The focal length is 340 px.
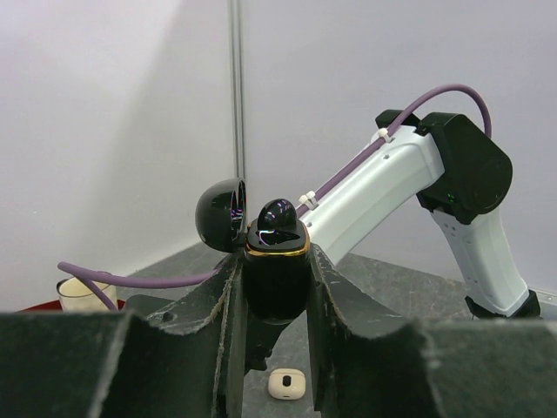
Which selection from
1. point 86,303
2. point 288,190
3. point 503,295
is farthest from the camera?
point 288,190

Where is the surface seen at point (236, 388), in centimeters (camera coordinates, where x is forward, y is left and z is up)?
(9.4, 1.3, -4.9)

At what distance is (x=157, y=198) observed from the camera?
88.0 centimetres

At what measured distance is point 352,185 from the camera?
301 millimetres

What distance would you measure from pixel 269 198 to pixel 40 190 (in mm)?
608

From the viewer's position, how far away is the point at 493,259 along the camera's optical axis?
405mm

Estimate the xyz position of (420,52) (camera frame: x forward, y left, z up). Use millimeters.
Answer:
(745, -303, 348)

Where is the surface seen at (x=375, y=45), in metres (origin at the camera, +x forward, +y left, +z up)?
(0.795, -0.216, 0.387)

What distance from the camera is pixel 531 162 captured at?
68.7cm

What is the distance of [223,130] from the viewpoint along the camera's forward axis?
1.035 metres

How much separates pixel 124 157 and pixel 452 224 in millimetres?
702

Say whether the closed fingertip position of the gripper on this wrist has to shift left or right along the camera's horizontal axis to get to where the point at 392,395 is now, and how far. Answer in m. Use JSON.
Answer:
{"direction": "right", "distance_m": 0.016}

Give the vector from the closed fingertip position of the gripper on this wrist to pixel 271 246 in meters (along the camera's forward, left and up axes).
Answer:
(-0.026, 0.003, 0.006)

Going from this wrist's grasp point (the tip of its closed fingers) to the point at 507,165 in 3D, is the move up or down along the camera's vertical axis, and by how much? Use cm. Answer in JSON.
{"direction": "up", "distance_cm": 6.3}

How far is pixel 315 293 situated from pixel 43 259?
75.9cm

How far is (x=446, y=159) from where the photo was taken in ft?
1.007

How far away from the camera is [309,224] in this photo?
296 mm

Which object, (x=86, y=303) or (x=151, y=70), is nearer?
(x=86, y=303)

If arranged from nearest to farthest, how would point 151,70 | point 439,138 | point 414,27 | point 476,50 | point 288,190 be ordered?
point 439,138 → point 476,50 → point 414,27 → point 151,70 → point 288,190

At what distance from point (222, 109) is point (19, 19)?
51.4cm

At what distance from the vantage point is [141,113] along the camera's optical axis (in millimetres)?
799

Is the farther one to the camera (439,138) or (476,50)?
(476,50)

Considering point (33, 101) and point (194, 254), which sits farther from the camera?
point (194, 254)

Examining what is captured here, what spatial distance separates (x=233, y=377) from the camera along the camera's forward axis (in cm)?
8.9

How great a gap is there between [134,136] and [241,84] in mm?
386

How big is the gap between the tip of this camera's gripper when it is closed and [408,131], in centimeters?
22.2

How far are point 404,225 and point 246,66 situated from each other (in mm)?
639
